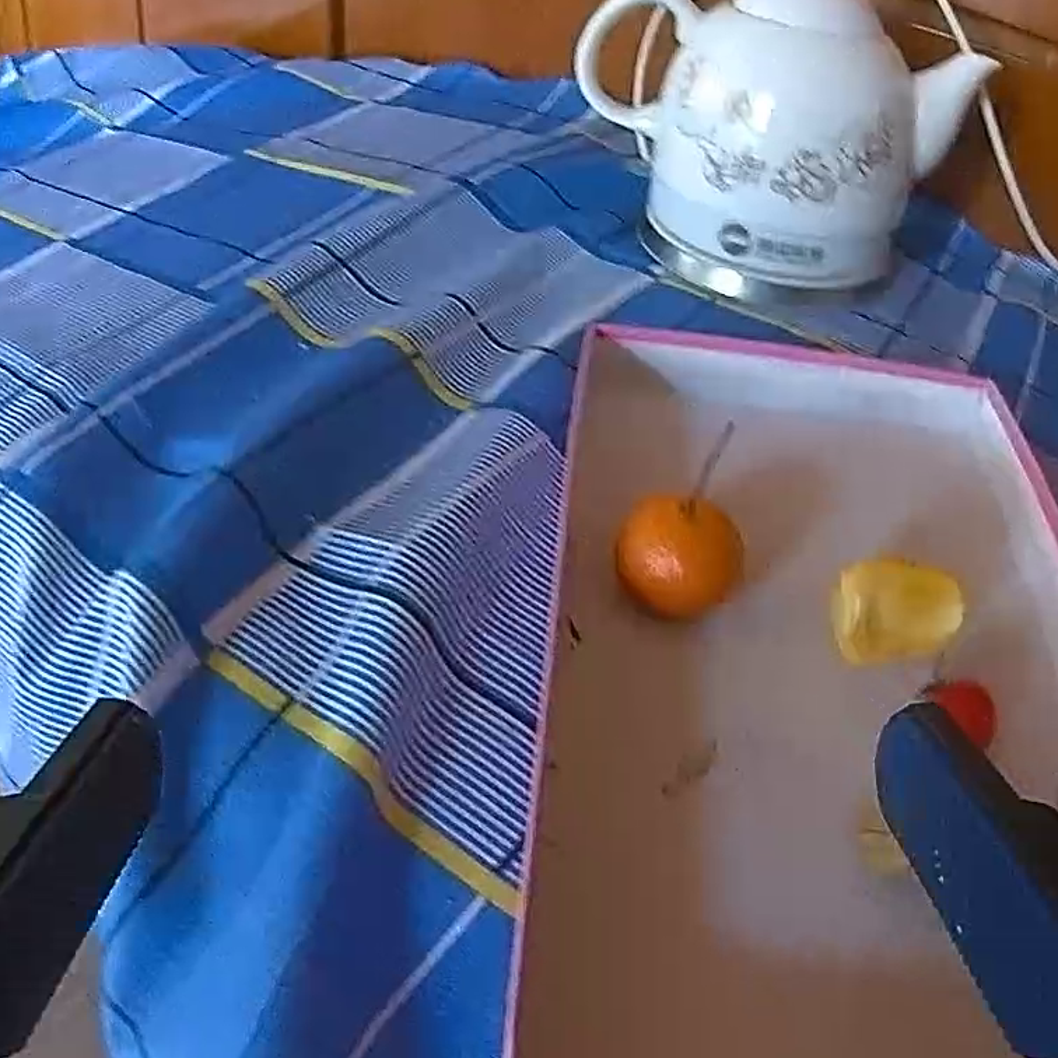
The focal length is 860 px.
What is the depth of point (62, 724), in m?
0.243
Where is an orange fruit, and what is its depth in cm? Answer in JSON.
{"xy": [675, 547], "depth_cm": 26.2}
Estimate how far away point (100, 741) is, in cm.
8.8
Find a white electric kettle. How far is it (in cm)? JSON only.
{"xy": [791, 130], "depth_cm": 39.5}
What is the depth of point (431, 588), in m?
0.268
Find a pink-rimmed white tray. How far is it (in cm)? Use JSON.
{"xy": [721, 983], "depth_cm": 18.4}
